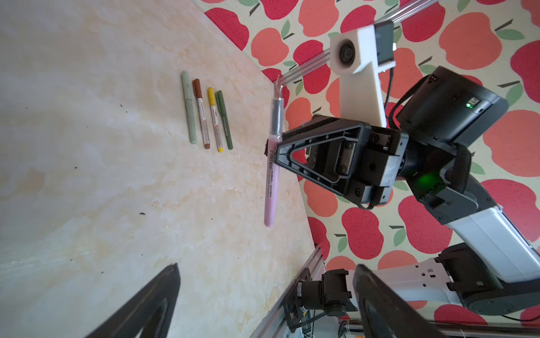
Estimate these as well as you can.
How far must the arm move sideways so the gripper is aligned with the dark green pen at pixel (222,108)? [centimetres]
left: 9.6 centimetres
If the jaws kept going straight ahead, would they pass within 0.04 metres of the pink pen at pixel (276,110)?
no
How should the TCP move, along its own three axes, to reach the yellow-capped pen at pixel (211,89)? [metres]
left: 0.117 metres, up: 0.039 metres, forward: 0.391 metres
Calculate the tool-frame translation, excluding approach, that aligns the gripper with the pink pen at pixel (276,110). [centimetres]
right: 1.0 centimetres, up: 5.7 centimetres
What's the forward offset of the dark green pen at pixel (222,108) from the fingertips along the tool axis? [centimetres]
roughly 39.2 centimetres
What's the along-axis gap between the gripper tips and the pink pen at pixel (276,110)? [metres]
roughly 0.089 metres
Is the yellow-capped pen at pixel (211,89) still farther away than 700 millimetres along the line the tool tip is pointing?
no
